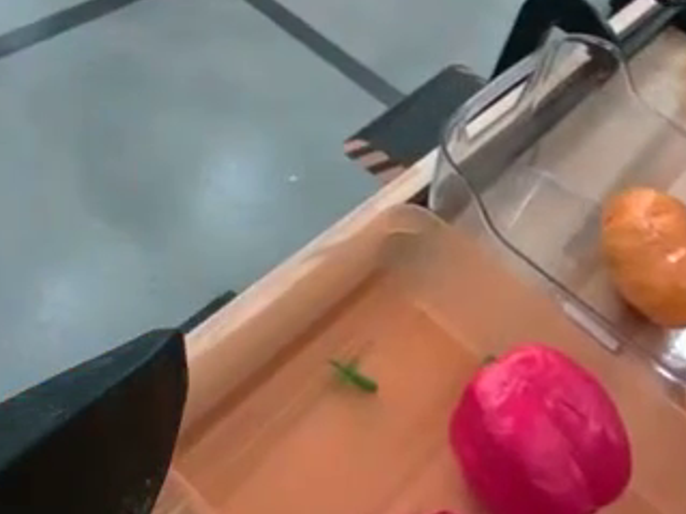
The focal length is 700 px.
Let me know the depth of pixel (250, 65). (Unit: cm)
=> 182.4 centimeters
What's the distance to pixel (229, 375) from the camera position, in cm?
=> 34.5 centimeters
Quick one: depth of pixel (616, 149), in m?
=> 0.523 meters
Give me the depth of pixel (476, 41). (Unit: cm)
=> 202.8 centimeters
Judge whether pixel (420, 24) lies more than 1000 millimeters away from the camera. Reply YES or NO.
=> YES
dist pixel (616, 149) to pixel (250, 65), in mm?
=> 1439 millimeters
